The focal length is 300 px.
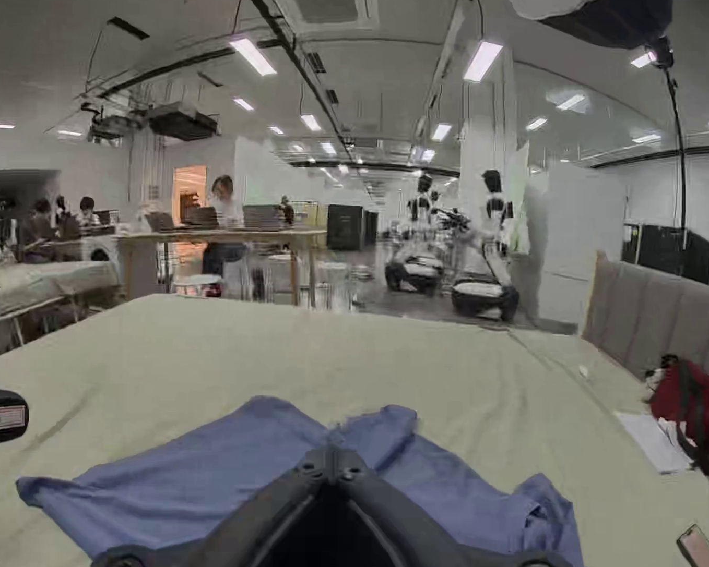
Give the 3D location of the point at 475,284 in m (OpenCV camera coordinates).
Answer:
(1.272, -0.015, 2.983)

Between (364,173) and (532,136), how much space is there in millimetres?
4896

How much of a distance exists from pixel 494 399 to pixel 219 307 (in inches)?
39.62

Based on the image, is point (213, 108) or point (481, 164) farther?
point (213, 108)

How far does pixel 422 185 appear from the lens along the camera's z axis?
12.284ft

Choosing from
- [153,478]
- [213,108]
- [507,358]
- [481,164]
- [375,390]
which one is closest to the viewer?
[153,478]

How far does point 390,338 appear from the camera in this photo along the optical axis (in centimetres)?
90.6

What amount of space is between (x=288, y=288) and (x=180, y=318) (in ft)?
7.222

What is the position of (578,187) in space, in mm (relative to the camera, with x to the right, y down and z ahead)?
(2352, -1082, 2483)

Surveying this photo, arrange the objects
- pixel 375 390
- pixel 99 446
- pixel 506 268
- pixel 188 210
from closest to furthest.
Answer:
pixel 99 446 < pixel 375 390 < pixel 188 210 < pixel 506 268

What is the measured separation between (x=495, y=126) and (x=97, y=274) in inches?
260.22

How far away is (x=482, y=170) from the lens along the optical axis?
5384 mm

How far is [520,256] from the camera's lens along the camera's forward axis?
11.110ft

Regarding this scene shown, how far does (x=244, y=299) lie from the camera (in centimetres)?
316.2

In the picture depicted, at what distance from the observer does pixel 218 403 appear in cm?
48.3

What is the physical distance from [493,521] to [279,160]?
9.252 meters

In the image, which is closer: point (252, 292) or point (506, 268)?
point (506, 268)

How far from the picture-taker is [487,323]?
2760mm

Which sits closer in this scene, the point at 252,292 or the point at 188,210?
the point at 188,210

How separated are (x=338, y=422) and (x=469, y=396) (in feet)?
0.985

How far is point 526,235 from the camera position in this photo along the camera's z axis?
324.3cm

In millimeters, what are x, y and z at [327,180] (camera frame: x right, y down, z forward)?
(-766, -3016, 8337)

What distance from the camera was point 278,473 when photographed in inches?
13.11
